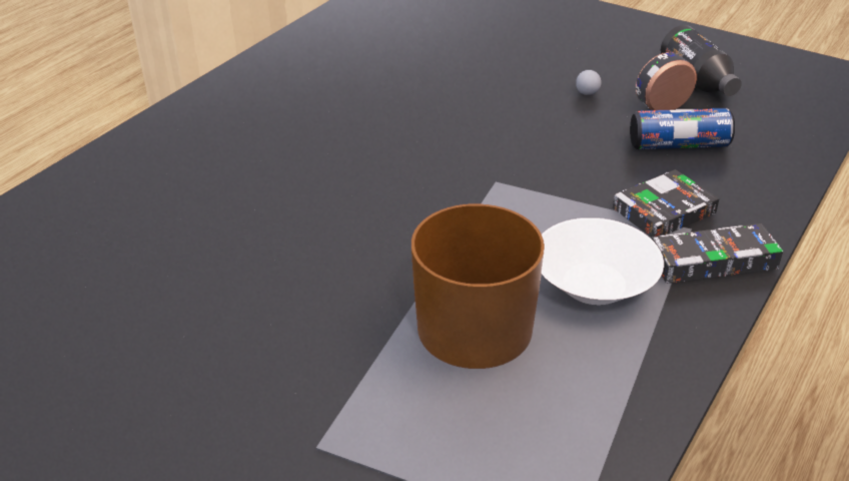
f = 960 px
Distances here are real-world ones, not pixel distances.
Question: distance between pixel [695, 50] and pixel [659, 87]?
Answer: roughly 0.122 metres

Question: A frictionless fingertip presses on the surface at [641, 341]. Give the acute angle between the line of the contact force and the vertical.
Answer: roughly 0°

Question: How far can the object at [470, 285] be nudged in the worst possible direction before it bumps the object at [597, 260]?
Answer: roughly 0.021 metres

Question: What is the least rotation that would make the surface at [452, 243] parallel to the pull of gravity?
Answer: roughly 2°

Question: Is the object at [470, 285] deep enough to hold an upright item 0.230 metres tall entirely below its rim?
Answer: no

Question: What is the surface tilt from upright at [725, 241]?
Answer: roughly 90°

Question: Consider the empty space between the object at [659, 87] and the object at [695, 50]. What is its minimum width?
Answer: roughly 0.024 metres

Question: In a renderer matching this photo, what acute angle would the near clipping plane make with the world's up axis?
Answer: roughly 38°

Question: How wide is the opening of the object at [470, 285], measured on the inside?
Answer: roughly 0.130 metres

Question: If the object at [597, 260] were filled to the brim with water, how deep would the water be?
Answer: roughly 0.038 metres

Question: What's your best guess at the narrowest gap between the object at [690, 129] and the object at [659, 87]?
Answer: roughly 0.046 metres

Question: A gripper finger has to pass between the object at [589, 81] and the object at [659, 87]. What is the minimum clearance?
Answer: roughly 0.059 metres

